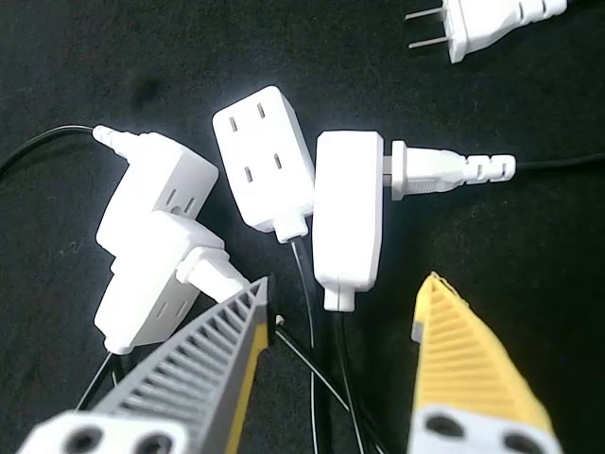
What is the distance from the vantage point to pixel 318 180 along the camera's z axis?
135 mm

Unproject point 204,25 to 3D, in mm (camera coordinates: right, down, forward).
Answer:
(-43, -95, 210)

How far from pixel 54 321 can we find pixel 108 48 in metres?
0.142

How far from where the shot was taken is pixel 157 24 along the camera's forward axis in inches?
8.72

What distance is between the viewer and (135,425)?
7.2 cm

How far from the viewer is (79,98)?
0.749ft

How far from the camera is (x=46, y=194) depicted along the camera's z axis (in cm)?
22.0

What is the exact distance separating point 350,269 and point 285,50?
4.39 inches

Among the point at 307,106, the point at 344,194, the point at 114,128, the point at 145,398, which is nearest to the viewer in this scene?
the point at 145,398

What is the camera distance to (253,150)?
160 millimetres

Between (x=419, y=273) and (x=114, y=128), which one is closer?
(x=419, y=273)

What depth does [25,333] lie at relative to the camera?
20.3cm

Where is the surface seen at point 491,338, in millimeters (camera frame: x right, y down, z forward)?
(44, 26, 96)

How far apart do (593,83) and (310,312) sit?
0.123 meters

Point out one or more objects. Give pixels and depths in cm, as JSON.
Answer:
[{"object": "empty socket", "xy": [264, 170], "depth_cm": 15.7}, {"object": "cloth", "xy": [142, 47], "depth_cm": 22.1}]

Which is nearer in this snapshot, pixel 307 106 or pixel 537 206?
pixel 537 206

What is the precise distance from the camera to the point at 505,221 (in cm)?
14.2

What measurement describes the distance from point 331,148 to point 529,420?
0.089 m
